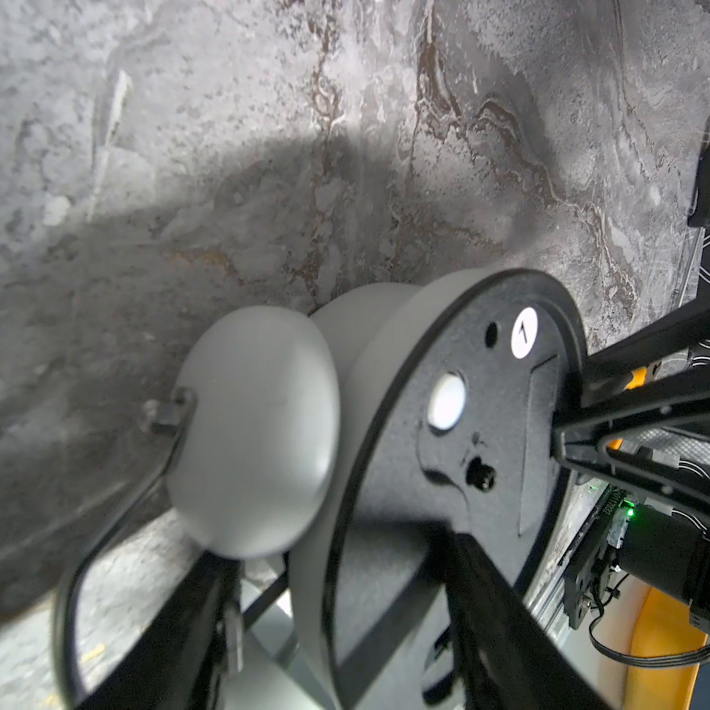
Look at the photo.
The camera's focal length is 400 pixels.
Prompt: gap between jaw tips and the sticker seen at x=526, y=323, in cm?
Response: 7.1

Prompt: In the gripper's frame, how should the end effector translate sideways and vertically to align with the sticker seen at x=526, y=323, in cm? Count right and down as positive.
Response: (4.6, -4.5)

